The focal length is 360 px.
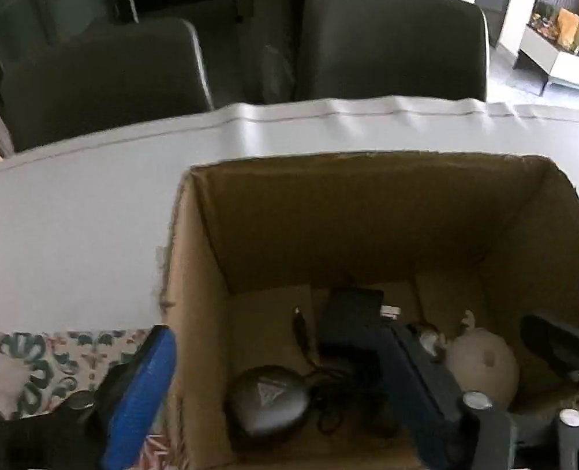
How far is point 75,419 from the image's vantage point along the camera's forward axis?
62 millimetres

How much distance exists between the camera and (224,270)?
25.6 centimetres

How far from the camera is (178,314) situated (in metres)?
0.139

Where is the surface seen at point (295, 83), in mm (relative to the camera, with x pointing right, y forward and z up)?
(14, 670, 305)

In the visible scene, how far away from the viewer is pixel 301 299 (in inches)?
11.17

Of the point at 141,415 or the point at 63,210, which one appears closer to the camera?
the point at 141,415

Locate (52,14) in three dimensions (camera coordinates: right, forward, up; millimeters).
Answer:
(-916, 951, 872)

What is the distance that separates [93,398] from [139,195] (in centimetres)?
33.9

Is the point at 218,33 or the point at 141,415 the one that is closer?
the point at 141,415

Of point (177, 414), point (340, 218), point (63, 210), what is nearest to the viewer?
point (177, 414)

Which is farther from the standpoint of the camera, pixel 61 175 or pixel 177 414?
pixel 61 175

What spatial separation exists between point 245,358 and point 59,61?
1.682 feet

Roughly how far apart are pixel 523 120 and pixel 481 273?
352 millimetres

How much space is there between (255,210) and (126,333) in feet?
0.586

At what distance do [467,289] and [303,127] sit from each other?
0.276 metres

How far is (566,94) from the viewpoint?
6.357 feet

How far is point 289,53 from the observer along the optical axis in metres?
1.427

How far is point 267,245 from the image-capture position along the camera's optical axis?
233 mm

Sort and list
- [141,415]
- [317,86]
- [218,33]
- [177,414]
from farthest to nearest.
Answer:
[218,33] > [317,86] > [177,414] > [141,415]

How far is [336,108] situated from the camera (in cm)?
45.8

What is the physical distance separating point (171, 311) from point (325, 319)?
14.7 cm

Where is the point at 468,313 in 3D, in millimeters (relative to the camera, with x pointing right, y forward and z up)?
(144, 255, -62)

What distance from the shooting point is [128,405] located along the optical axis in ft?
0.237
